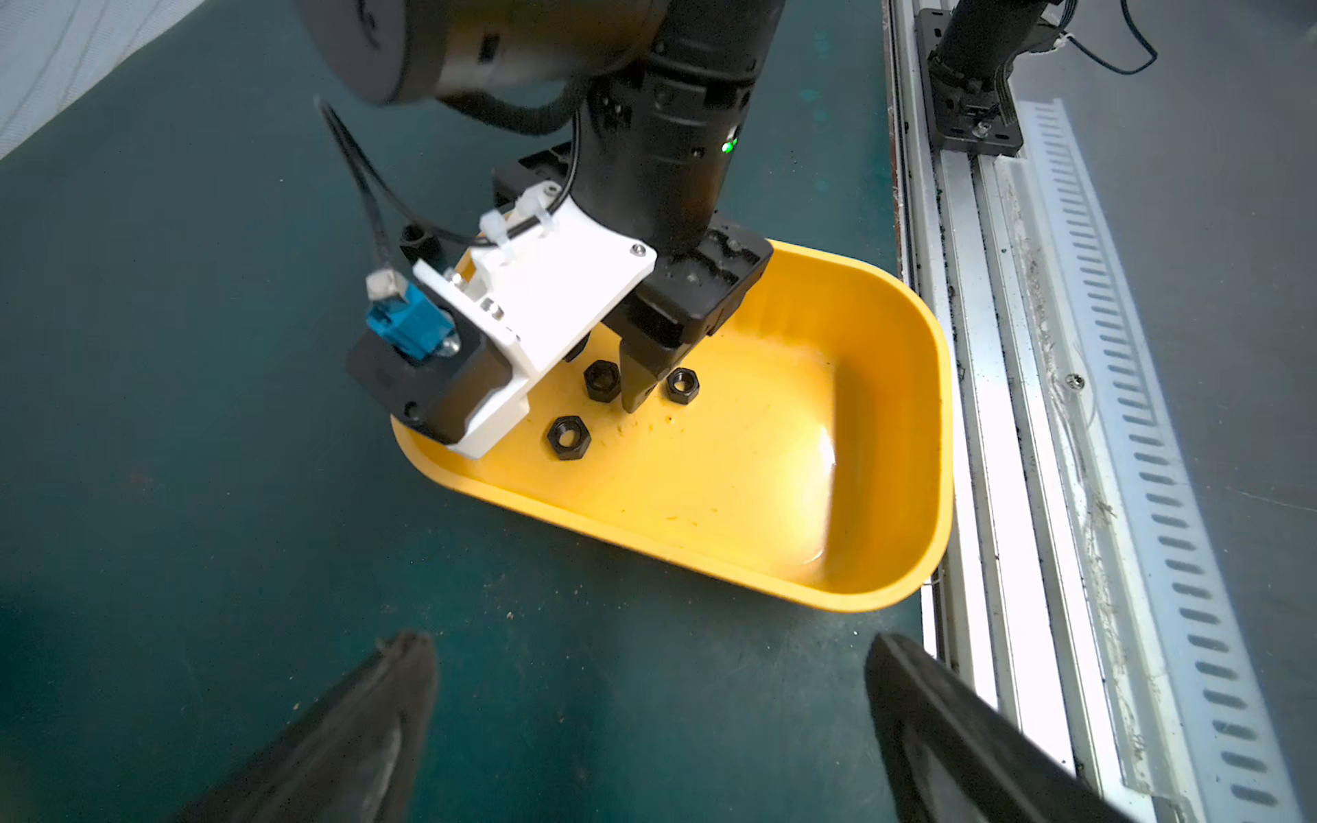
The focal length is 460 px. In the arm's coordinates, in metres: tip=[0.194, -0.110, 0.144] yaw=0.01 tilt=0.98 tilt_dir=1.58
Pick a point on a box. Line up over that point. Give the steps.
Box: at (941, 426)
Going straight down, the gripper lands at: (653, 668)
Error right in the picture ≈ 0.123 m
Error up in the picture ≈ 0.082 m
Picture right, in the arm's axes = (cos(yaw), sin(yaw)) = (cos(0.01), sin(0.01)) = (1.000, 0.010)
Picture up, in the arm's axes = (-sin(yaw), cos(yaw)) = (-0.010, 1.000)
Move = error right * picture right + error up * picture up = 0.123 * (1.000, 0.010) + 0.082 * (-0.010, 1.000) = (0.122, 0.083) m
Goal = tip + move = (0.194, -0.110) + (0.122, 0.083) = (0.316, -0.027) m
Distance to move = sqrt(0.122^2 + 0.083^2) = 0.148 m
Already lined up (within 0.02 m)? 0.148 >= 0.02, so no
